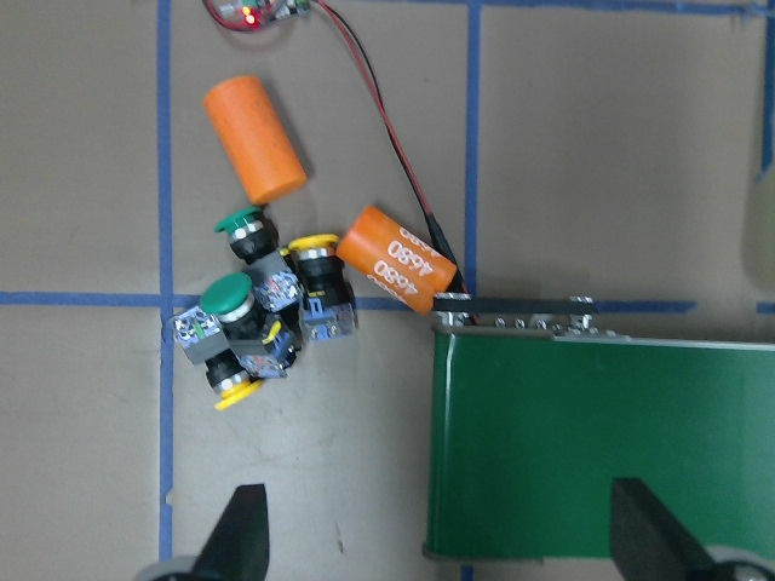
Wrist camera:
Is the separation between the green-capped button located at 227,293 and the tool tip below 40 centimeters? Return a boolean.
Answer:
True
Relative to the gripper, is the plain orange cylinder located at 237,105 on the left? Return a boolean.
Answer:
True
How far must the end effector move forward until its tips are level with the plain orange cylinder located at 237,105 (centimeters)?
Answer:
25.1 centimeters.
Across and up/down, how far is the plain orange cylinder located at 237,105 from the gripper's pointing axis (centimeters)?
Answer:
12.1 centimeters left, 16.1 centimeters up.
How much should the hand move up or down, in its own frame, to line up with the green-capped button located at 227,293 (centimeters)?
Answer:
3.2 centimeters up.
